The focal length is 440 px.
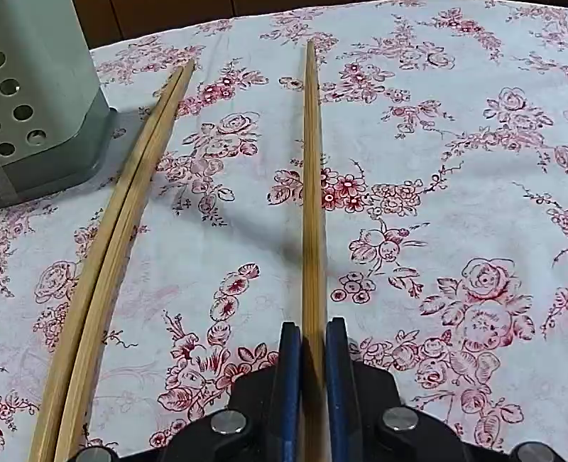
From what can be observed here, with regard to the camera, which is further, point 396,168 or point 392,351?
point 396,168

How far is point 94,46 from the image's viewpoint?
1275 millimetres

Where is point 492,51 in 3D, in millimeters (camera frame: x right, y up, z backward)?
(129, 113, -236)

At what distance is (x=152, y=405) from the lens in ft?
0.405

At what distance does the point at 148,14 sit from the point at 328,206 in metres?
1.331

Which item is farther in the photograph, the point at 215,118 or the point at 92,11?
the point at 92,11

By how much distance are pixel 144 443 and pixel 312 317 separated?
0.065 m

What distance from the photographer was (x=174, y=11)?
1226 mm

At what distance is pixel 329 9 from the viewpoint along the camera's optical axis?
287 millimetres

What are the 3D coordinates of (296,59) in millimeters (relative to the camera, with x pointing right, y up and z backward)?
(6, 101, -245)

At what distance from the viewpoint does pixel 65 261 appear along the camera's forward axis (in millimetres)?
166

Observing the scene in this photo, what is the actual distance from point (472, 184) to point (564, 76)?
0.421 ft

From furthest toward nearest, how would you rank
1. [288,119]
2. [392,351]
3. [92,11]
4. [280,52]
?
[92,11] → [280,52] → [288,119] → [392,351]

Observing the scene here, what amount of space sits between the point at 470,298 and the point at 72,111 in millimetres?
182

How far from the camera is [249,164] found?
18.8 centimetres

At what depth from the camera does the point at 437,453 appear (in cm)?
6.7

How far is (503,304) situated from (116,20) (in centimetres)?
143.3

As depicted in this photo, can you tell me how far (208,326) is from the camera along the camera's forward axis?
139 millimetres

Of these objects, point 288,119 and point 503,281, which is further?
point 288,119

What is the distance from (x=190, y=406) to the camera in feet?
0.400

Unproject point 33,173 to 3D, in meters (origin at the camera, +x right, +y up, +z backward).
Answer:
(-0.122, 0.027, -0.187)

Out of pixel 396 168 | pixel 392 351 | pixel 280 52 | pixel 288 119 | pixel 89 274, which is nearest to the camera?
pixel 392 351

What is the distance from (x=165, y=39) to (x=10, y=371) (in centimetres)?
24.4
